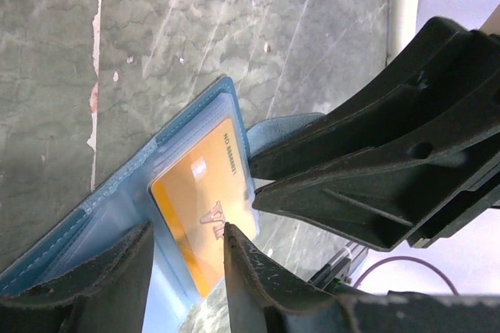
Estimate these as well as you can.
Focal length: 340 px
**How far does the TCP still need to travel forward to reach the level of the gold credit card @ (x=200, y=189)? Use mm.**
20 millimetres

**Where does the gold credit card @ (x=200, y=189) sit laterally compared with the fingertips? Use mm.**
Right: 6 millimetres

